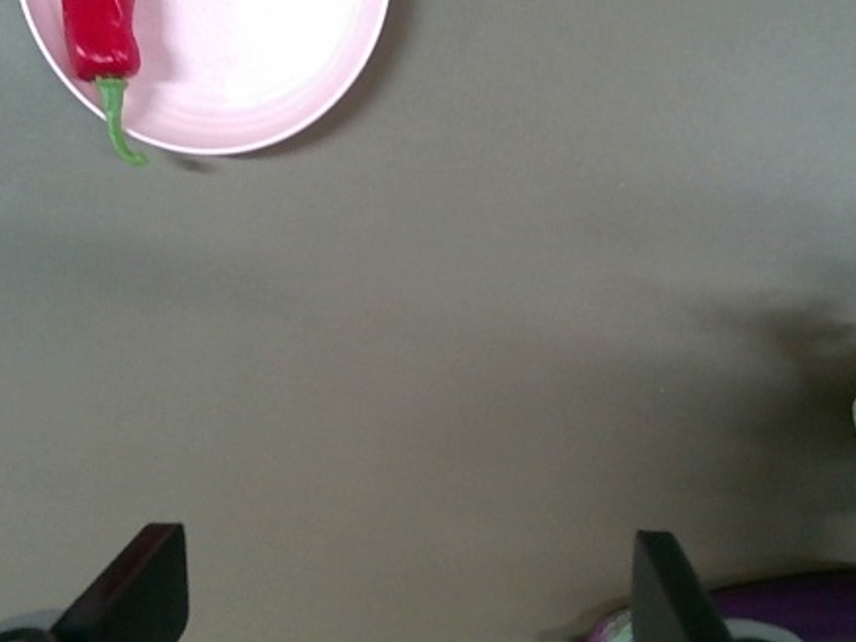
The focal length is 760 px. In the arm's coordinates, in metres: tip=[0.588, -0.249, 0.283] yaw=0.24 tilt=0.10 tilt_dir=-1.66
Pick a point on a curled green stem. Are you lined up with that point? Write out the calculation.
Curled green stem: pixel (110, 87)
Where the gripper would land: (456, 305)
Error right in the picture ≈ -0.175 m
Error up in the picture ≈ 0.126 m
Picture right, in the arm's axes = (cos(yaw), sin(yaw)) = (cos(0.24), sin(0.24)) = (0.971, 0.238)
Picture up, in the arm's axes = (-sin(yaw), cos(yaw)) = (-0.238, 0.971)
Move = error right * picture right + error up * picture up = -0.175 * (0.971, 0.238) + 0.126 * (-0.238, 0.971) = (-0.200, 0.081) m
Target = tip + move = (0.588, -0.249) + (-0.200, 0.081) = (0.388, -0.168) m
Length of the move = sqrt((-0.200)^2 + 0.081^2) = 0.216 m
Lined up (within 0.02 m)? 0.216 >= 0.02, so no
